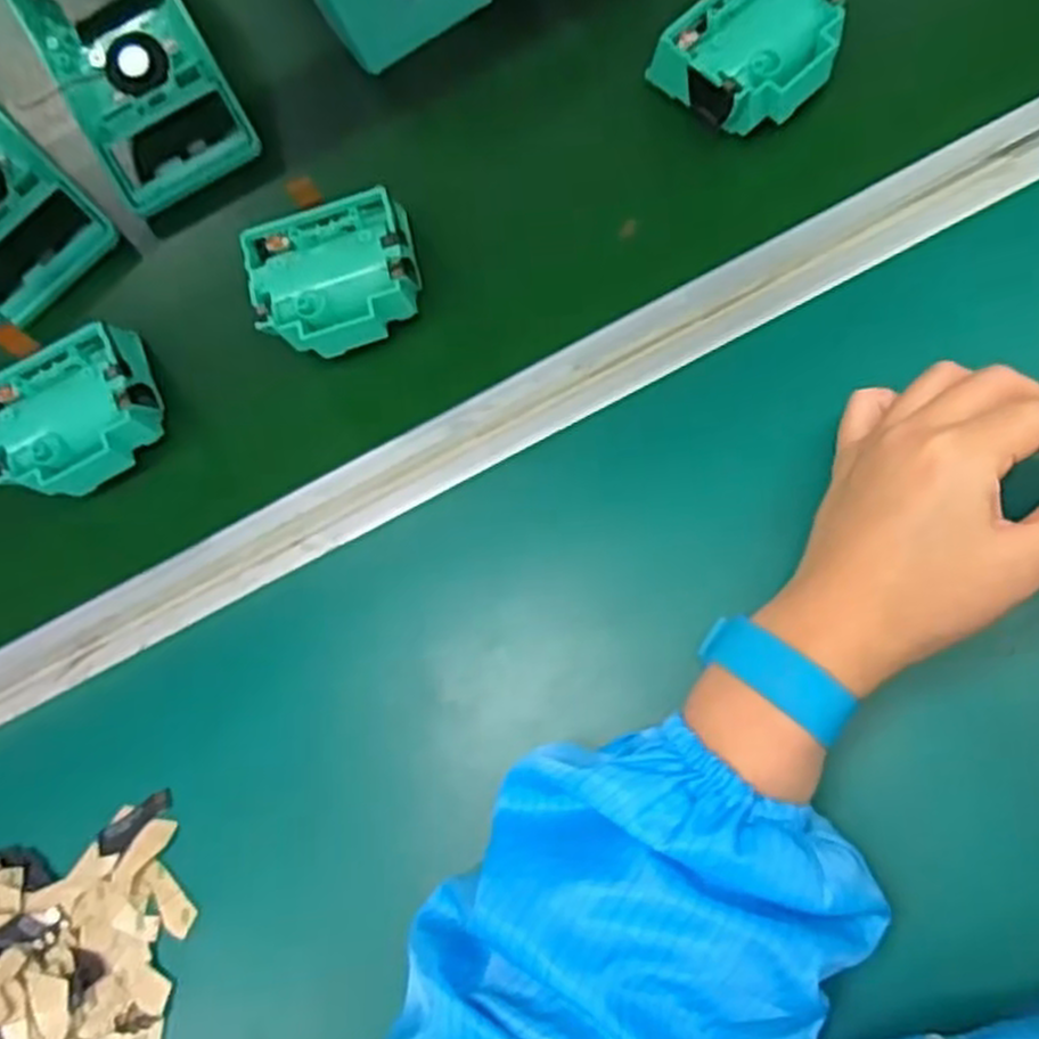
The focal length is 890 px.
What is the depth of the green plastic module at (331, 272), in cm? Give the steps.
Endpoints: (251, 306), (416, 254)
Real span ≈ 8.5 cm
Span in the image = √((416 − 251)² + (306 − 254)²) = 173 px
Depth = focal length × real span / span in the image = 890 × 8.5 / 173 = 43.7 cm
